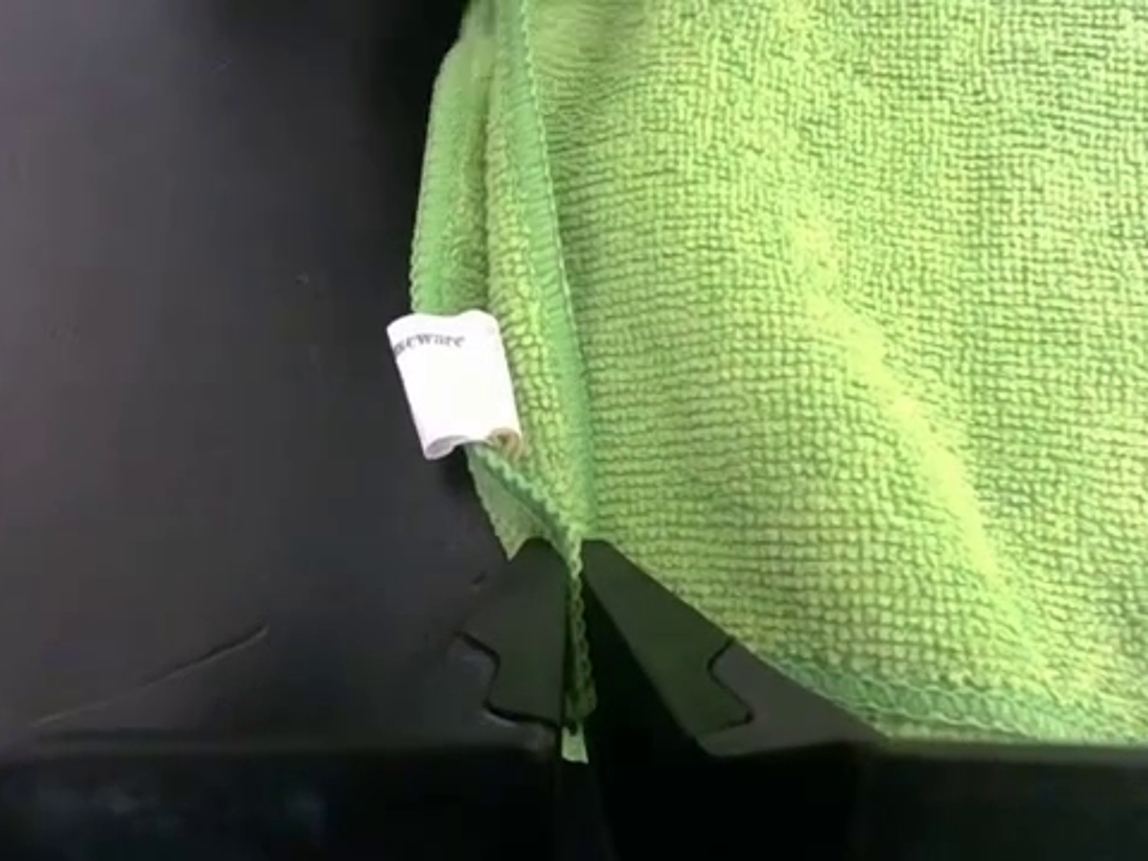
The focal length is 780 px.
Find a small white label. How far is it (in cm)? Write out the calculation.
Location: (453, 381)
Opposite edges: (443, 316), (464, 443)
Size in the image = √((464 - 443)² + (443 - 316)²) = 129 px
True size ≈ 2.0 cm
Depth = focal length · true size / size in the image = 780 · 2.0 / 129 = 12.1 cm
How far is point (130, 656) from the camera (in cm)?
11.9
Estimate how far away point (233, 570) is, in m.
0.121
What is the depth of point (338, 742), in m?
0.035
